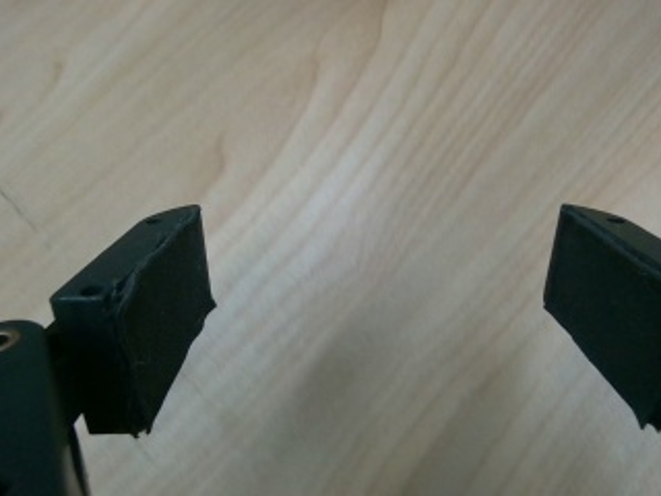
Depth-wise, of the point at (135, 335) and the point at (348, 166), the nearer is the point at (135, 335).
The point at (238, 449) and the point at (135, 335) sit about 6.4 cm from each other.
The photo places the point at (238, 449) at a depth of 12.3 cm.
From the camera's viewpoint, the farther of the point at (267, 445) and the point at (96, 67) is the point at (96, 67).
